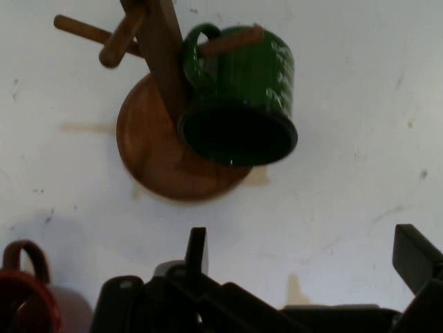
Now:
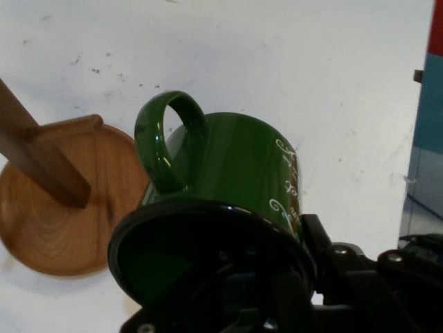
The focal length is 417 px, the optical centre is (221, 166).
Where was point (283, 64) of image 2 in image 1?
out of view
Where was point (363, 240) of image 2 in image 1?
out of view
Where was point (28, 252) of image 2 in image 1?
[154, 181]
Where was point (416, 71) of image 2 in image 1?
out of view
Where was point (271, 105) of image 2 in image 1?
[373, 38]
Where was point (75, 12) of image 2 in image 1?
out of view
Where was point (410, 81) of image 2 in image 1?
out of view
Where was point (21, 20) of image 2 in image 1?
out of view
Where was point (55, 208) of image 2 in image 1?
[173, 142]
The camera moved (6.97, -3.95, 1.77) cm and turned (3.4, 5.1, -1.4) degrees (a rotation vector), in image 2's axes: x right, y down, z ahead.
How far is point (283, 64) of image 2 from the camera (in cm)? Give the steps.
Match in image 1: out of view, so can't triangulate
Depth by eye ≈ 47.0 cm
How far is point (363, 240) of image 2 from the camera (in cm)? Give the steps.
Match in image 1: out of view, so can't triangulate
Depth by eye ≈ 38.7 cm
